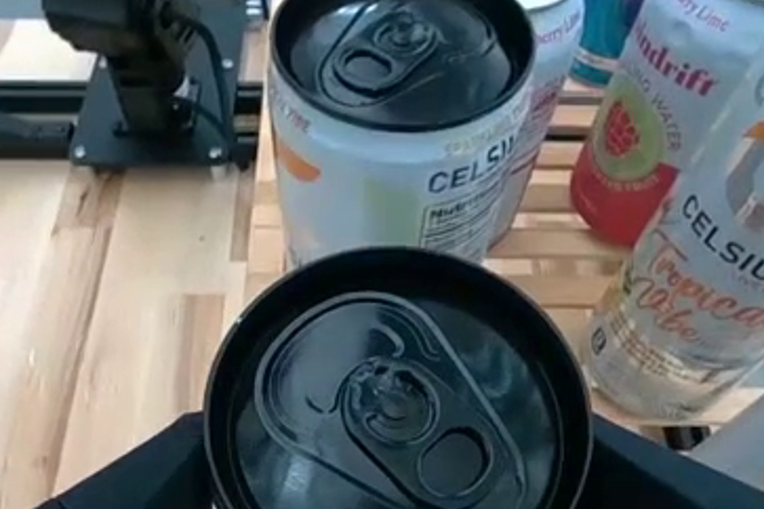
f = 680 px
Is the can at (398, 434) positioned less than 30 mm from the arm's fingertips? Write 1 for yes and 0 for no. 1
